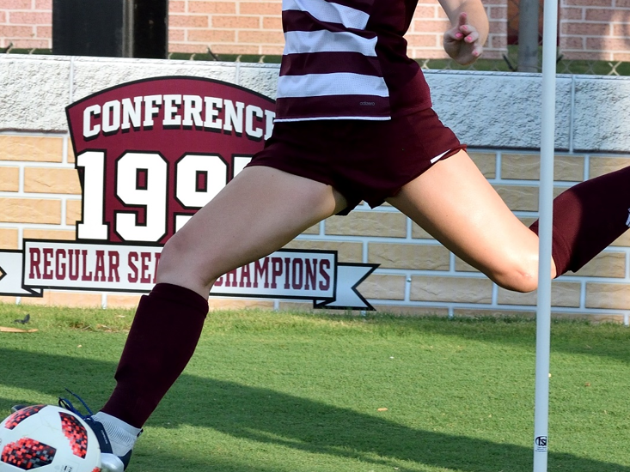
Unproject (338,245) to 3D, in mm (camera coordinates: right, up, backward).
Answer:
(111, -43, -14079)

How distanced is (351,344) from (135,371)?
16.8 ft

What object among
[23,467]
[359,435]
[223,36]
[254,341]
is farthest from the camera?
[223,36]

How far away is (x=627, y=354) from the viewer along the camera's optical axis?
511 inches

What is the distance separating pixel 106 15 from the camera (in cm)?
1434

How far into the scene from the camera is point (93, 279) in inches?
557

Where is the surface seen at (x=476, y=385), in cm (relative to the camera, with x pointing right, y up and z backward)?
(64, -60, -1172)

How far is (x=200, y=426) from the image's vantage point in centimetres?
1017

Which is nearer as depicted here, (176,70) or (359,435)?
(359,435)

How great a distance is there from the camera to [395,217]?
14.0 metres

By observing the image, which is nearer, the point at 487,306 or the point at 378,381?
the point at 378,381

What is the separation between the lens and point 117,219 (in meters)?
14.0

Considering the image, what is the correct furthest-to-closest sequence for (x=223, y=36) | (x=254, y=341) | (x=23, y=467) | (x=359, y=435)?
(x=223, y=36) > (x=254, y=341) > (x=359, y=435) > (x=23, y=467)

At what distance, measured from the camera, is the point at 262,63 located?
14.2m

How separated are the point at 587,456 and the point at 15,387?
2.53 metres

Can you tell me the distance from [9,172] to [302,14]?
6035 mm

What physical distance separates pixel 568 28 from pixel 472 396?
3.97m

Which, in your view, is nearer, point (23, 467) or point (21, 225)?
point (23, 467)

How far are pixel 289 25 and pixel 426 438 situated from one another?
2.20 m

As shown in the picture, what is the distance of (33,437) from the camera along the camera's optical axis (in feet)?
25.6

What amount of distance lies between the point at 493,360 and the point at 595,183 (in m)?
3.68

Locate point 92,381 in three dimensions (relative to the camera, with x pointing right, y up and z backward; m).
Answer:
(-0.86, -0.56, -11.37)

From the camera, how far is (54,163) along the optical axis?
46.1ft
